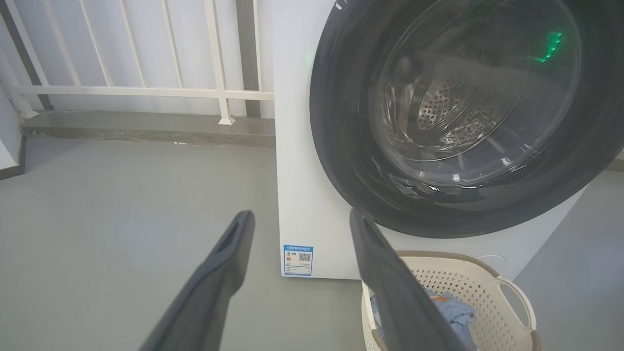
Measured from the camera, the spot at (192, 25) is 929 mm away.
The actual distance between the spot at (78, 244) and the spot at (197, 146) is close to 568 mm.
From the camera's viewpoint, the closer of the spot at (539, 171) and the spot at (78, 244) is the spot at (539, 171).
Measured in 3D, the distance from the spot at (520, 309) to the spot at (28, 243) is 1142 mm.
